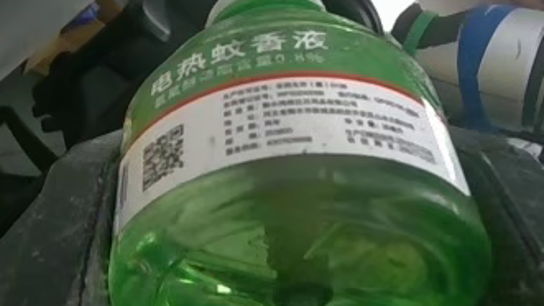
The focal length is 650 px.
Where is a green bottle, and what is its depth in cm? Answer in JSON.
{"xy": [299, 234], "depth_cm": 6.4}
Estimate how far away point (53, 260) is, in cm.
6.4
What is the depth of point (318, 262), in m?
0.067
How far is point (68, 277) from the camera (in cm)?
6.2
